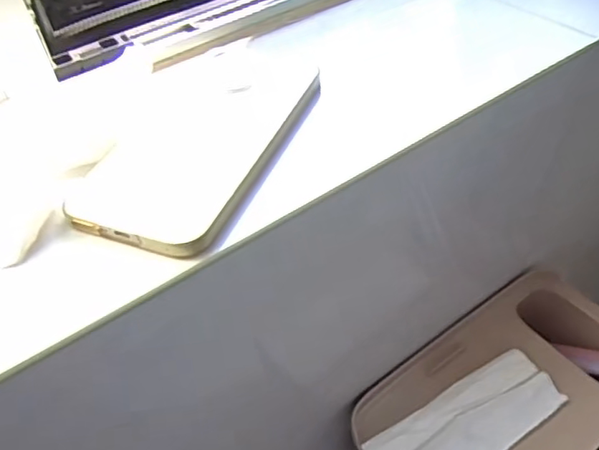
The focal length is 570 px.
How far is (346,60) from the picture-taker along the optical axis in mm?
379

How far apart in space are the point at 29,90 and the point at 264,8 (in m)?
0.17

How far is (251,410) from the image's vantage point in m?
1.13

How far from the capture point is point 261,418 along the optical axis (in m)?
1.15

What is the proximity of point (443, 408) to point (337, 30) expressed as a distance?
28.4cm

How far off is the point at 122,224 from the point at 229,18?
0.622ft

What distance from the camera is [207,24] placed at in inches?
14.69

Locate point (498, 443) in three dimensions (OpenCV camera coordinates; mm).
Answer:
(145, 160, 416)

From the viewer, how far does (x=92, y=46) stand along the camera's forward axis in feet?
1.12

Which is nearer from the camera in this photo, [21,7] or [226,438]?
[21,7]

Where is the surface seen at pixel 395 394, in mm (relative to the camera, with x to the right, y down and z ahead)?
(75, 132, 444)

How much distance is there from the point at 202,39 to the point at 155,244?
174 mm

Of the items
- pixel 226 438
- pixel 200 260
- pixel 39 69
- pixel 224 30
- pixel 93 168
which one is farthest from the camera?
pixel 226 438

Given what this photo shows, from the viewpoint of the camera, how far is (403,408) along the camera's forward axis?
44.3 cm

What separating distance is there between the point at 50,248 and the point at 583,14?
359mm

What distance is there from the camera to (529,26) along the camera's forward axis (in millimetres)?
381

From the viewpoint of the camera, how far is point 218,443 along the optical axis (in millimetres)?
1121

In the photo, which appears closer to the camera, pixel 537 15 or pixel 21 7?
pixel 21 7

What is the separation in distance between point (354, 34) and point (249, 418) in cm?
91.7

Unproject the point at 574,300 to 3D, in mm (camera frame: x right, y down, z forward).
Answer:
(244, 67, 504)

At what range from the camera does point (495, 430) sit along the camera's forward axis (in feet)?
1.38

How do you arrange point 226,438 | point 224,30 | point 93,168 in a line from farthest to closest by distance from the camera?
point 226,438, point 224,30, point 93,168
